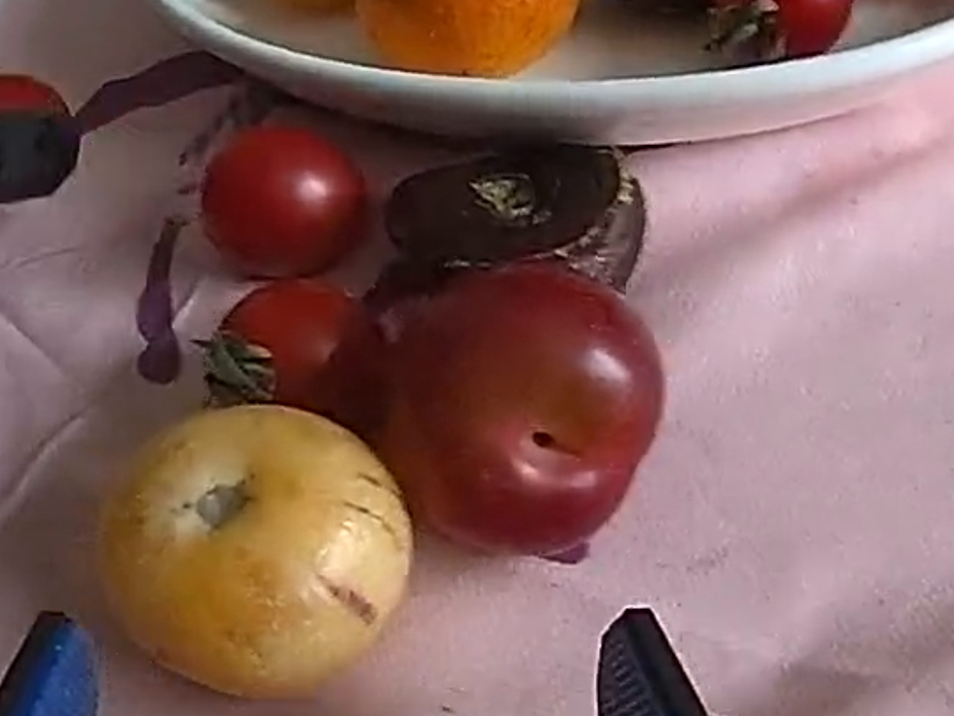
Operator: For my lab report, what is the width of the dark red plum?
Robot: 39 mm.
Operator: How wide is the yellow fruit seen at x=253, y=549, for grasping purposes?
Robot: 41 mm.
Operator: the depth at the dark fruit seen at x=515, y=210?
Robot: 183 mm.
